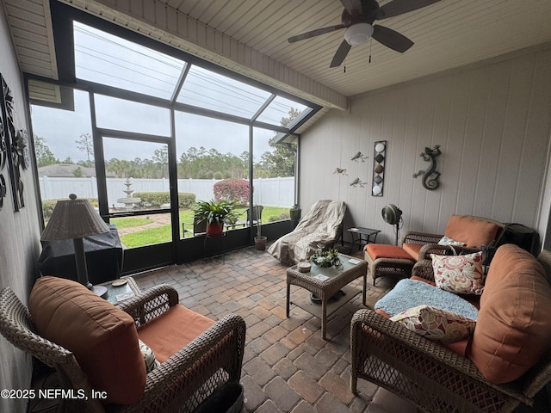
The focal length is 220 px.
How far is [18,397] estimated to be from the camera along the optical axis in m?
1.09

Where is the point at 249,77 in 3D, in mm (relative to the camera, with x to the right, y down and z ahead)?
(-379, -1870, 3227)

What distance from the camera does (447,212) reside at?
3430 millimetres

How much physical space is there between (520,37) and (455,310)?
3094 millimetres

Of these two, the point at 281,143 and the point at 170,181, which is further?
the point at 281,143

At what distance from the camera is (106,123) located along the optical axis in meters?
2.92

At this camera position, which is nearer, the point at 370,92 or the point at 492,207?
the point at 492,207

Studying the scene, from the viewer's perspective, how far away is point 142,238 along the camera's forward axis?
132 inches

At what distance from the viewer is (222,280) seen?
10.4 ft

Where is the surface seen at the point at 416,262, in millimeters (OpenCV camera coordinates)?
(1609, 645, 2557)

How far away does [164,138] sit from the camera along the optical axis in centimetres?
339

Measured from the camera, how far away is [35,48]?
2.11 m

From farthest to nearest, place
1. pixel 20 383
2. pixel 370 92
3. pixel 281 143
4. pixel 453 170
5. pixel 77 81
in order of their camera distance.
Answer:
pixel 281 143 > pixel 370 92 > pixel 453 170 > pixel 77 81 > pixel 20 383

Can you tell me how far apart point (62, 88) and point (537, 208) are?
233 inches

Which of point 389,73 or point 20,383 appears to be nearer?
point 20,383

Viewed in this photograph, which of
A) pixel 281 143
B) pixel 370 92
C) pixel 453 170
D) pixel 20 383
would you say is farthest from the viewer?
pixel 281 143

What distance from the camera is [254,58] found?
9.35ft

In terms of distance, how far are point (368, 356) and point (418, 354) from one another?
35 centimetres

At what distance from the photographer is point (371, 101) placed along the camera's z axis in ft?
13.5

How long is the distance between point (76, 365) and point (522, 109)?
459 cm

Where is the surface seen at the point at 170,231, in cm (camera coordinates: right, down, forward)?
(-171, 40, 362)

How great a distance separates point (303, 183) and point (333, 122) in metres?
1.49

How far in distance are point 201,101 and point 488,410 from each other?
4.24m
